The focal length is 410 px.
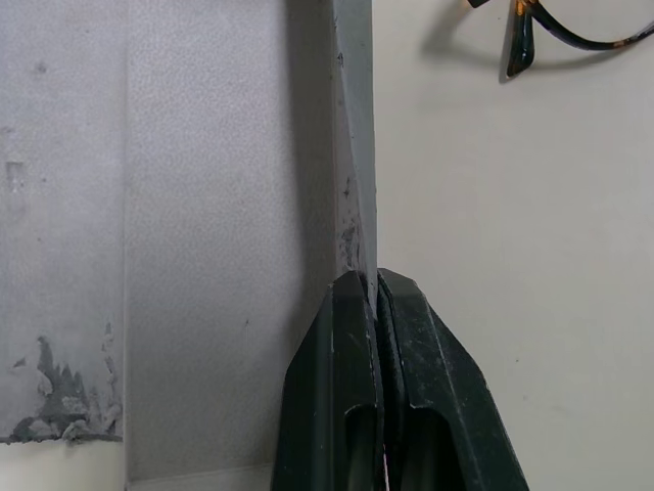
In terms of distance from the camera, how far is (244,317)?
0.099 meters

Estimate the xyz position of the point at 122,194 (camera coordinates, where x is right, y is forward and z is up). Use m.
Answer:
(-0.052, 0.102, 0.014)

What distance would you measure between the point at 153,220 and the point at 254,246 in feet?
0.086

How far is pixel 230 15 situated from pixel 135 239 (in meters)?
0.066

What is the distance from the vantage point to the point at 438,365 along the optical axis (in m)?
0.064

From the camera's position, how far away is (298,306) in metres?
0.101

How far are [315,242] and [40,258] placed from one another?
0.226ft

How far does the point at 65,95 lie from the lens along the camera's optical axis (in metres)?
0.107

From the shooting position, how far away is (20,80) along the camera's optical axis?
0.108 metres

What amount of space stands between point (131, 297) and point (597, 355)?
4.49 inches

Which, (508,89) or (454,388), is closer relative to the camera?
(454,388)

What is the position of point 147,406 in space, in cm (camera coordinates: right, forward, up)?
(-4.3, 9.5, -3.8)

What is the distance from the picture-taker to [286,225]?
0.105 meters

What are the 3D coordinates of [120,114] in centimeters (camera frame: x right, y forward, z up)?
(-5.5, 10.6, 3.6)

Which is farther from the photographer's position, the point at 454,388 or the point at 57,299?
the point at 57,299

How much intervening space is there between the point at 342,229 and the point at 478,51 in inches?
2.40

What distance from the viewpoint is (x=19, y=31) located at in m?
0.111

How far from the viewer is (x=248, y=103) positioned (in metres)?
0.106

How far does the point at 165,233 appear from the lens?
101 millimetres
